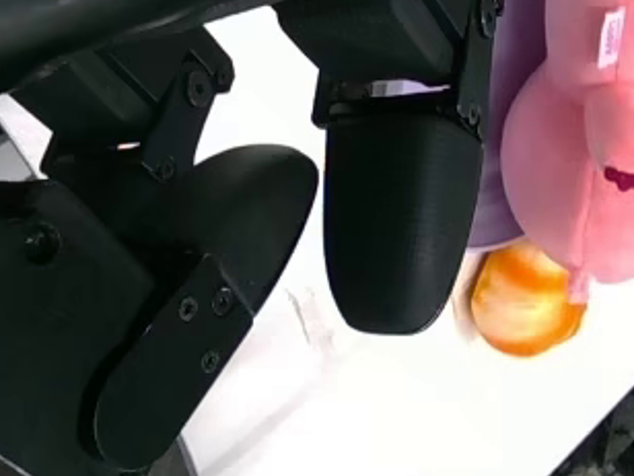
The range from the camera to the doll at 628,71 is 30.7 cm.
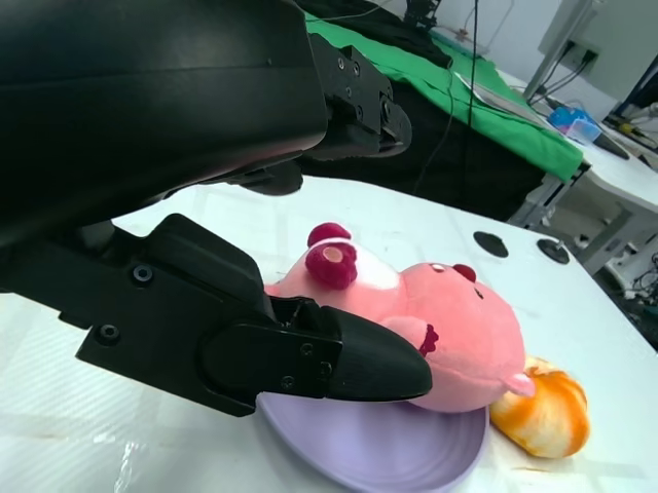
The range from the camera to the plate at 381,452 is 28.1 cm.
